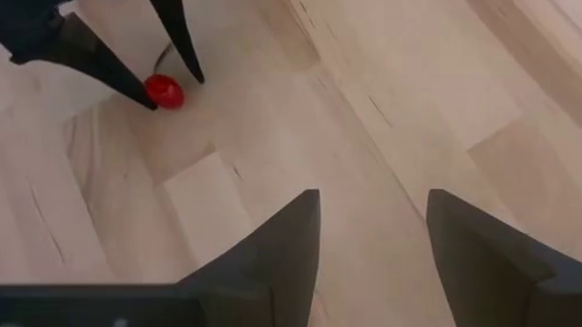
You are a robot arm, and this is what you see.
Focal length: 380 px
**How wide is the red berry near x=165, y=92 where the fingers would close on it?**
approx. 0.026 m

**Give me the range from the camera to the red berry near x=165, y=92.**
approx. 0.249 m

